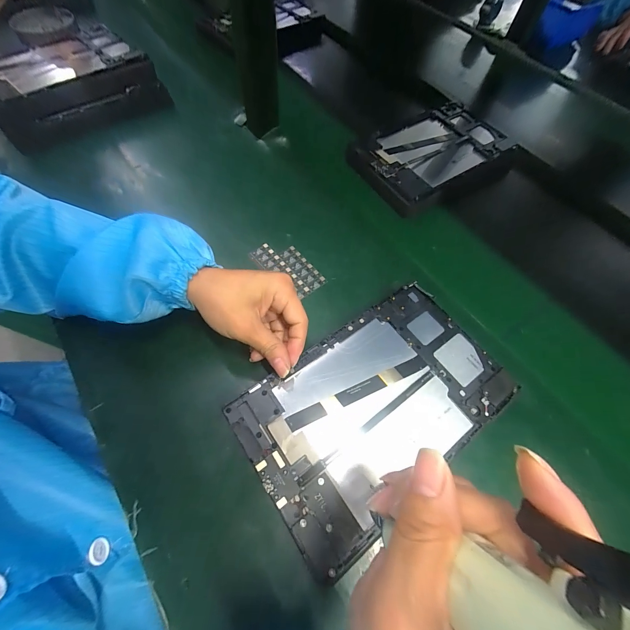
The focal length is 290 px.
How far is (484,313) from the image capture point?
13.76 inches

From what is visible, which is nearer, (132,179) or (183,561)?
(183,561)

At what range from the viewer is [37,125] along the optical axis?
424mm

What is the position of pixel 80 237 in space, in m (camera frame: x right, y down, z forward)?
(-0.194, -0.064, 0.238)

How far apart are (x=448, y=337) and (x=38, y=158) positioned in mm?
655

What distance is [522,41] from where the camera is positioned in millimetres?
689

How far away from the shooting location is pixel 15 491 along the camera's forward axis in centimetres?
20.5

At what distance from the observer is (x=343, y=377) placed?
27.3 centimetres

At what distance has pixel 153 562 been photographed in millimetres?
224

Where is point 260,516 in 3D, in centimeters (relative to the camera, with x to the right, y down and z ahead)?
(-4.5, 16.9, 24.1)

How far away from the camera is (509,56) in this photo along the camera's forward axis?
70.3cm

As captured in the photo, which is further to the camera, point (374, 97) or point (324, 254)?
point (374, 97)

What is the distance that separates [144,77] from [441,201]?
21.14 inches

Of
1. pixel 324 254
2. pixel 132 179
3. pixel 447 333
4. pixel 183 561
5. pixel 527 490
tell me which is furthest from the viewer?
pixel 132 179

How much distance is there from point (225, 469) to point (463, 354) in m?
0.25

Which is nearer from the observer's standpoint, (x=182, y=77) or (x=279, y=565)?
(x=279, y=565)

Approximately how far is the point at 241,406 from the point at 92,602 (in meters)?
0.20

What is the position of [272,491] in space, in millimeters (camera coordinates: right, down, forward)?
(-33, 139, 226)

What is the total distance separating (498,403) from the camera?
26.8 centimetres

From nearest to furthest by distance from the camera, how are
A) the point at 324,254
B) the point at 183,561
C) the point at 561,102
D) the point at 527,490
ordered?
the point at 527,490 → the point at 183,561 → the point at 324,254 → the point at 561,102

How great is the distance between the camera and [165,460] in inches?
10.09

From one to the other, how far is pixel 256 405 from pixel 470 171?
1.518 ft

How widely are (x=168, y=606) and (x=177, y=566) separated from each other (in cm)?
2.3
